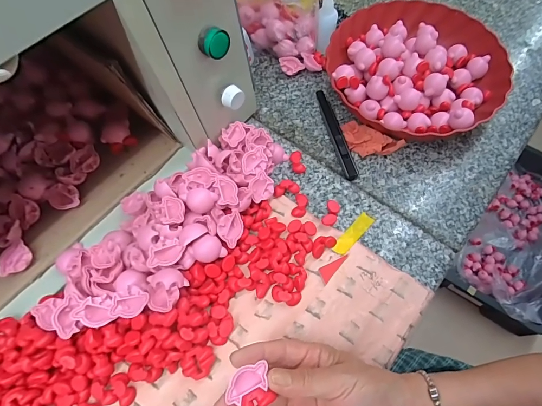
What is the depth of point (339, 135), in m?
0.449
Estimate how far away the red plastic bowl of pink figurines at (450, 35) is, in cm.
47.6
